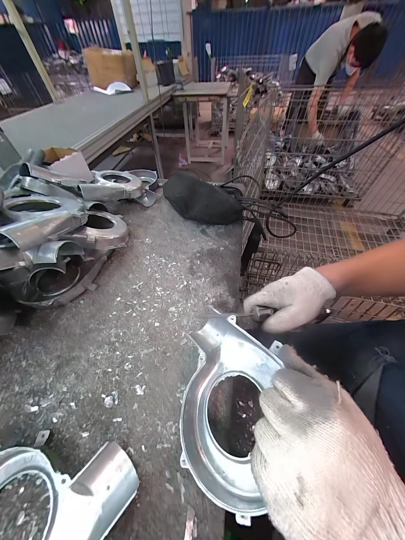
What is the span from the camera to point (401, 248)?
0.31 metres

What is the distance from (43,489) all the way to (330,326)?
1.680ft

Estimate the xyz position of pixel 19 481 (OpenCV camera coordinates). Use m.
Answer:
(-0.222, 0.257, 0.224)

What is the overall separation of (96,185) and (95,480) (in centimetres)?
58.2

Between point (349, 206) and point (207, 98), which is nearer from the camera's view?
point (349, 206)

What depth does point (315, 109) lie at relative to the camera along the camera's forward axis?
3.836 ft

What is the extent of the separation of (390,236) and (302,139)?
3.044 feet

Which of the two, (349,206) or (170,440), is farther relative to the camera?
(349,206)

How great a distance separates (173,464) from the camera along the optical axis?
0.23 m

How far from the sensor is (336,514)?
121 mm

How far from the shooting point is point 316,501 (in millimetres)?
123

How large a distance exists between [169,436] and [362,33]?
7.587 feet

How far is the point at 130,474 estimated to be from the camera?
220mm

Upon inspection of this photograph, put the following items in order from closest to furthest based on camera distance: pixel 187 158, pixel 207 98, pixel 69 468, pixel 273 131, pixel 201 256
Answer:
1. pixel 69 468
2. pixel 201 256
3. pixel 273 131
4. pixel 207 98
5. pixel 187 158

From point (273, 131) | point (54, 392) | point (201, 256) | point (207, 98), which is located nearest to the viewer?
point (54, 392)

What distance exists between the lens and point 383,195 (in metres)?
1.36

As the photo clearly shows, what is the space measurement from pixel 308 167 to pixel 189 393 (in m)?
1.81

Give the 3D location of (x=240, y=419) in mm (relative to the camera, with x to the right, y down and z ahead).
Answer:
(71, 277, 342)

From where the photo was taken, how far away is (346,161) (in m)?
1.40

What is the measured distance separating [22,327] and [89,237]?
20.6cm

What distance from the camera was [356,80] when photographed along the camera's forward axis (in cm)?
133.1

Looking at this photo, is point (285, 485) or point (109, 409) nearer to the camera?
point (285, 485)

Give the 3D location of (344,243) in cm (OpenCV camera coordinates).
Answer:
(99.2, -18.4, 129.3)
